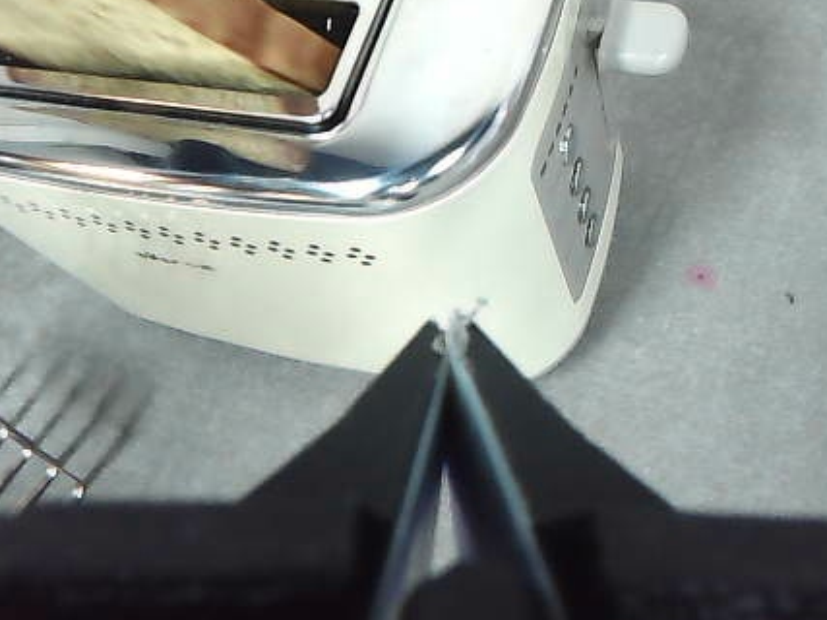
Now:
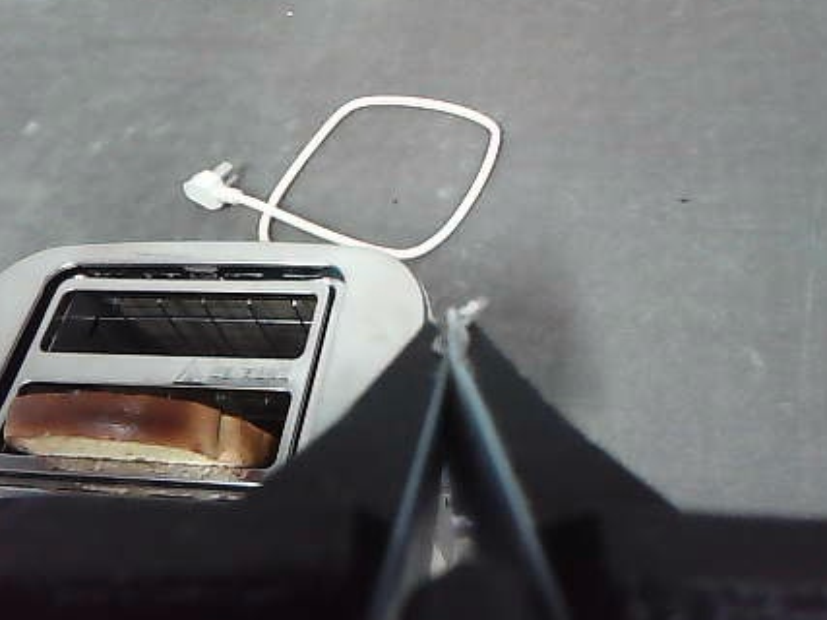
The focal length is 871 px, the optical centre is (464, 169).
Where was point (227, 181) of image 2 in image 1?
out of view
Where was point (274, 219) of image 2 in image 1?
out of view
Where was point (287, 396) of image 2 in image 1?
[354, 6]
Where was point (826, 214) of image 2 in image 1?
out of view
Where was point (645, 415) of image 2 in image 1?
out of view
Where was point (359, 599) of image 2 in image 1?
on the gripper
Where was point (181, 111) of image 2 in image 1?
out of view
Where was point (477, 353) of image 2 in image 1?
on the gripper
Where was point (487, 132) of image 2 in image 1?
out of view
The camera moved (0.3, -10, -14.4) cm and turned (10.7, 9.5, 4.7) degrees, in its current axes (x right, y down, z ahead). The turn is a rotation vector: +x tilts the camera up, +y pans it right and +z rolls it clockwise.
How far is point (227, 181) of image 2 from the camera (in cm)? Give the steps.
Same point in image 1: out of view, so can't triangulate
Estimated depth ≈ 75.0 cm
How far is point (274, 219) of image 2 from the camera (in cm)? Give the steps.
Same point in image 1: out of view, so can't triangulate
Estimated depth ≈ 72.1 cm
